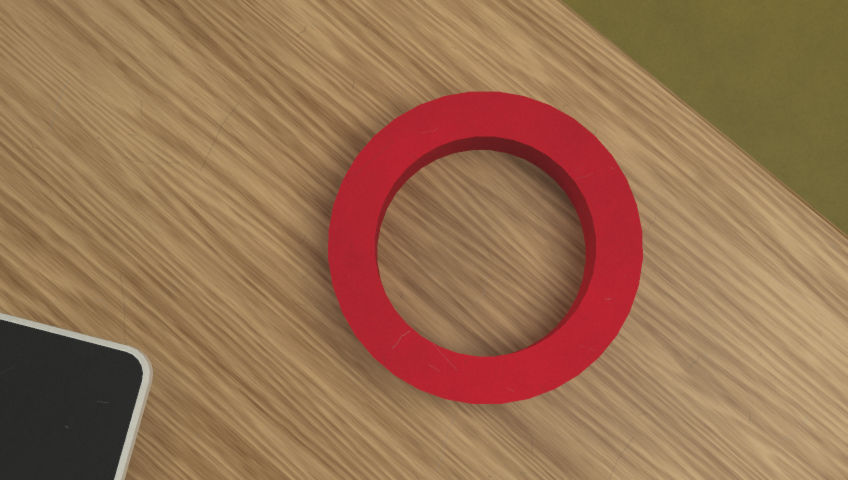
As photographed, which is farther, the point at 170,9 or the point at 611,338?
the point at 170,9

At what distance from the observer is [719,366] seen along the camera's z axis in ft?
1.292

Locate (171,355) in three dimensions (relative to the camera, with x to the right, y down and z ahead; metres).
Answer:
(-0.091, 0.042, 0.393)

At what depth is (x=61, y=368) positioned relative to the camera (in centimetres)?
38.4

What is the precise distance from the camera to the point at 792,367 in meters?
0.394

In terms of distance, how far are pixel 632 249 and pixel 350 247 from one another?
0.097m

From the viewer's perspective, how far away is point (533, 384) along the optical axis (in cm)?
36.9

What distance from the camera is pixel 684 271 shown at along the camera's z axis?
1.305 ft

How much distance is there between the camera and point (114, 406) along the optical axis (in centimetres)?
38.3

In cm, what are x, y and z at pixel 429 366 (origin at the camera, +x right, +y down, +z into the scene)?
(0.2, 4.3, 36.9)

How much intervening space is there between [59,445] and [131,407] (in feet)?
0.092

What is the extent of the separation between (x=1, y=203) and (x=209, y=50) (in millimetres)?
94

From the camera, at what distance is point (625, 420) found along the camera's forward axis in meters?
0.391

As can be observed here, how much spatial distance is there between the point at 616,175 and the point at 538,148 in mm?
28

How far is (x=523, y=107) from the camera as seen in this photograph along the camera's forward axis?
0.380 m

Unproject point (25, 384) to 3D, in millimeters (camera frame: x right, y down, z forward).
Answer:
(-140, 51, 384)

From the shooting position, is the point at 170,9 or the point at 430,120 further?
the point at 170,9

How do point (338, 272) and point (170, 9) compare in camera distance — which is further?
point (170, 9)

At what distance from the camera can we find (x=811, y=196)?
1278 mm
